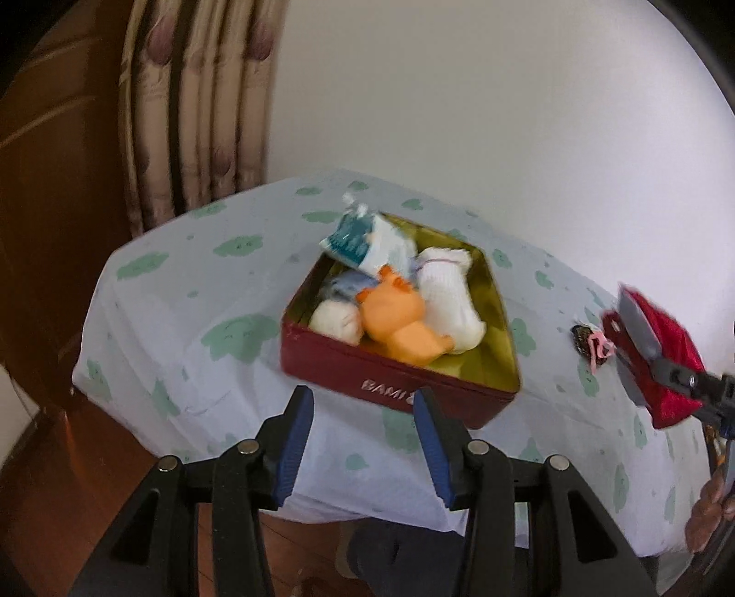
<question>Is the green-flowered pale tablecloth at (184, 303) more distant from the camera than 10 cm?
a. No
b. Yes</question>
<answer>b. Yes</answer>
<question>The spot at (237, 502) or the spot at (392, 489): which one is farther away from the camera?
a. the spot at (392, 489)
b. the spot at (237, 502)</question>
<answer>a. the spot at (392, 489)</answer>
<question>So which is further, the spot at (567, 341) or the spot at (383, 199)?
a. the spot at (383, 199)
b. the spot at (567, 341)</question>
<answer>a. the spot at (383, 199)</answer>
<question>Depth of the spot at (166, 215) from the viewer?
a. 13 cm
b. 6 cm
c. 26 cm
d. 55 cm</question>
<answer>d. 55 cm</answer>
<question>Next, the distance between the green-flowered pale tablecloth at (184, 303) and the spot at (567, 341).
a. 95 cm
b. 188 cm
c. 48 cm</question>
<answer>c. 48 cm</answer>
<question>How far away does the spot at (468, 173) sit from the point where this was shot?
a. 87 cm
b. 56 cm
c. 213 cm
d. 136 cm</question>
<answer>b. 56 cm</answer>
